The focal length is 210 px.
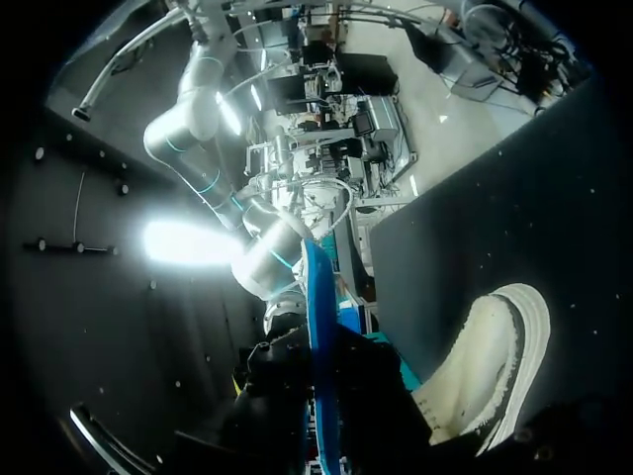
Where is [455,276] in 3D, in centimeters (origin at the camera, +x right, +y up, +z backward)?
(17.2, -4.1, -23.1)

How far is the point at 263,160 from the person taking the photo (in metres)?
1.707

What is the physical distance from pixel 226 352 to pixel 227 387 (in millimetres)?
570

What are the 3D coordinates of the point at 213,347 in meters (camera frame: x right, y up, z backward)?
(-1.548, -1.453, -2.393)

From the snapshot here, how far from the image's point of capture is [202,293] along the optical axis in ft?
8.098

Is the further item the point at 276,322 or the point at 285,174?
the point at 285,174

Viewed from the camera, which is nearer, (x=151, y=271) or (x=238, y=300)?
(x=151, y=271)

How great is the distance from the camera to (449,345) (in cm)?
24.1

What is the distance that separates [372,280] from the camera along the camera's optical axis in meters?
1.311

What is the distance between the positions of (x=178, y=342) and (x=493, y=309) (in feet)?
8.870

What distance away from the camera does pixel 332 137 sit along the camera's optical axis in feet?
6.254

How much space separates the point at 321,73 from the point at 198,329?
327.0 centimetres

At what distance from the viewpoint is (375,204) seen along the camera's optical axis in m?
1.220

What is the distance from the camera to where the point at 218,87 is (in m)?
0.353

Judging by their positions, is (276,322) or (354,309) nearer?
(276,322)

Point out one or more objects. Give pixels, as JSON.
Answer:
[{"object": "insole", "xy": [315, 328]}, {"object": "shoe", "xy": [485, 376]}]

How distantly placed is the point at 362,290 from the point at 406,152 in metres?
1.167

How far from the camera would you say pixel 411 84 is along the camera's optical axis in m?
1.209
